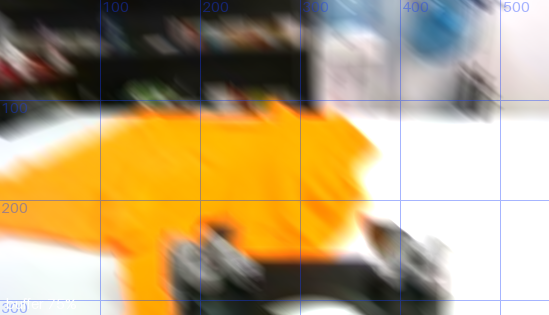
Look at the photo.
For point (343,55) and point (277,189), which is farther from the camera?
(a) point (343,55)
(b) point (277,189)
a

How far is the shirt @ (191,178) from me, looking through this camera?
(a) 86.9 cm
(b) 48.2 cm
b

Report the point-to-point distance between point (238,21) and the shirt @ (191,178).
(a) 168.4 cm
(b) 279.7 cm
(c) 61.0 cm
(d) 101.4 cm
a

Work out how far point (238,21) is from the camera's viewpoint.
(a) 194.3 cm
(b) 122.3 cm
a

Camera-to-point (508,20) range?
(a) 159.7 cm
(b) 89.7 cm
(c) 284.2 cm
a

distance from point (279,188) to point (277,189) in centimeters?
0.3 cm

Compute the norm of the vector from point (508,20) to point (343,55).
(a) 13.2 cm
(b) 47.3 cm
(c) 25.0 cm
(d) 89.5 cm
d

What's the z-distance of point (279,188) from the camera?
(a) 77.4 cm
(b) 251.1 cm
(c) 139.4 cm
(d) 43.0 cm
d

